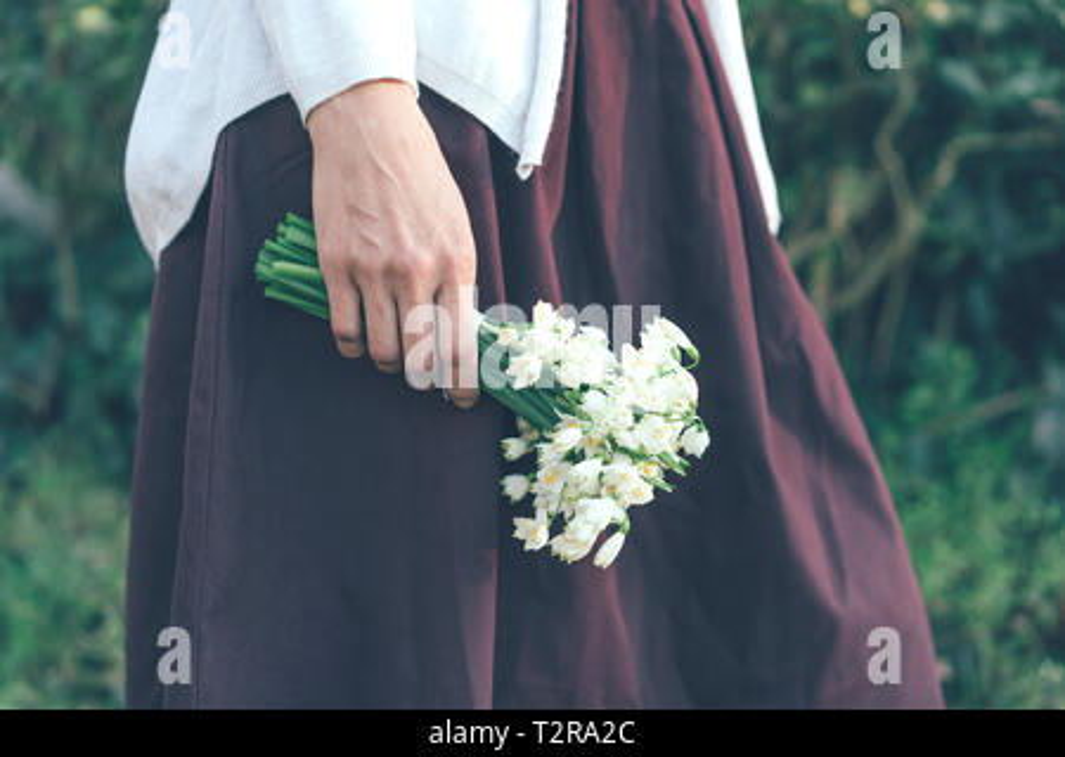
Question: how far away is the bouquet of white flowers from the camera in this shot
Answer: 819 millimetres

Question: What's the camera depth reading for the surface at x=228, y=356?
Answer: 830 millimetres

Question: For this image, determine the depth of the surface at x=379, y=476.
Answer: 827 millimetres

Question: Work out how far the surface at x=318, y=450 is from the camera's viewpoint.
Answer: 835 millimetres

